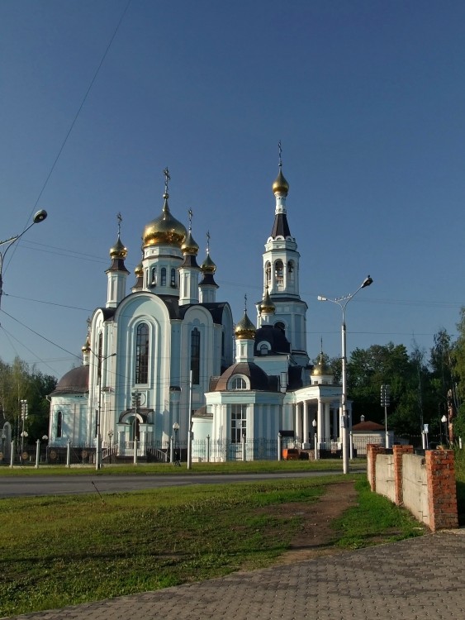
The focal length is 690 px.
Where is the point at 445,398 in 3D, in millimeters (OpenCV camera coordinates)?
(21377, 8824, 69000)

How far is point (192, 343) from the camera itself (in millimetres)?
55594

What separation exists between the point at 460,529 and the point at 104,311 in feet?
165

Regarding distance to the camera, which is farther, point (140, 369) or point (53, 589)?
point (140, 369)

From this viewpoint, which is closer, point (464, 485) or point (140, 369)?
point (464, 485)

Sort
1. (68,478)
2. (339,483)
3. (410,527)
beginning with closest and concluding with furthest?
(410,527), (339,483), (68,478)

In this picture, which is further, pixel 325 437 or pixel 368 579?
pixel 325 437

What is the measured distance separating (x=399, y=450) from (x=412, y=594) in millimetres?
6872

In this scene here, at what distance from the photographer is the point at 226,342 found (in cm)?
6125

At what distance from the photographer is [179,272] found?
195ft

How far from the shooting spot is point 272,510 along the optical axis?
45.4 feet

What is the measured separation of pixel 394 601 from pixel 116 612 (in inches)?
105

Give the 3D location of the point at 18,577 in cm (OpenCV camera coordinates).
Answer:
(-251, 314, 809)

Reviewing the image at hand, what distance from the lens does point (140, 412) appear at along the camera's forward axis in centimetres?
5253

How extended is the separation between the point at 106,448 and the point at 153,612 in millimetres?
47037

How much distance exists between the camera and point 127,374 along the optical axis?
5462 centimetres

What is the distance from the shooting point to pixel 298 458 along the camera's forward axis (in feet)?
147

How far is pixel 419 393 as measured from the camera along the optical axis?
7025 cm

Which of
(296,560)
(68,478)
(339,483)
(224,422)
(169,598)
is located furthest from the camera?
(224,422)

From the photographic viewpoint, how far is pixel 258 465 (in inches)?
1367

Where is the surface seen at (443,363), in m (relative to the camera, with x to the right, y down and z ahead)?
(21.56, 5.43, 70.12)

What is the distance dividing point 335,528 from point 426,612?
16.4ft

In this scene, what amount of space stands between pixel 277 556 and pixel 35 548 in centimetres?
350
